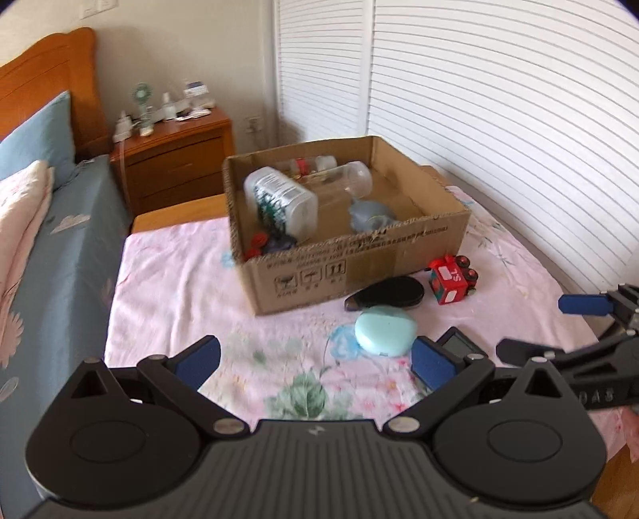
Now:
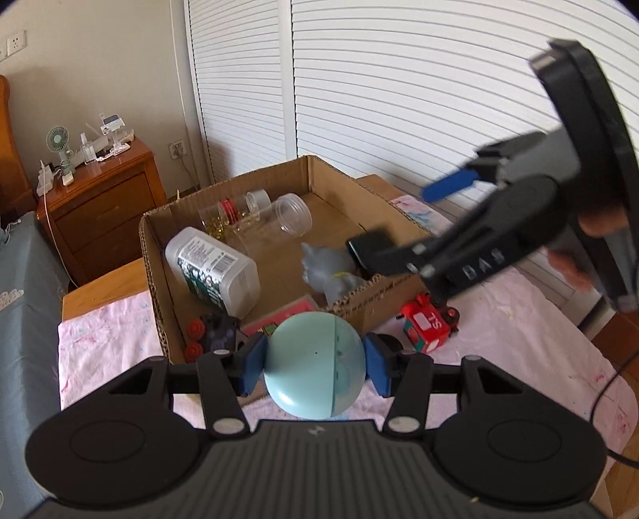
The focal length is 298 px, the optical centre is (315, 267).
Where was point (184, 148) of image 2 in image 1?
[260, 124]
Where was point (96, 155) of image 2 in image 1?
[176, 114]
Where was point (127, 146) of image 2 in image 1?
[207, 111]
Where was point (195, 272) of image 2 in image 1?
[267, 197]
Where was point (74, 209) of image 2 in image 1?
[149, 158]
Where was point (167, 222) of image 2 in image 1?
[246, 166]
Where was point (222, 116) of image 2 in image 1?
[300, 100]
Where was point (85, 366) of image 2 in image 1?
[148, 267]
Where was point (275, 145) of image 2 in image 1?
[346, 132]
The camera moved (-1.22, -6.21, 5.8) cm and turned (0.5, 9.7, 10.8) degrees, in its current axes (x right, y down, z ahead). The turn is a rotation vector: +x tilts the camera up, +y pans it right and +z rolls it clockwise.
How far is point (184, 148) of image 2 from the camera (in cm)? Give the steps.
In image 1: (260, 124)
Lens distortion: too large to triangulate
Estimated depth: about 133.1 cm
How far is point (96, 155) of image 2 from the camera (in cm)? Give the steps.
In image 1: (176, 114)
Lens distortion: too large to triangulate
Estimated depth: about 89.1 cm
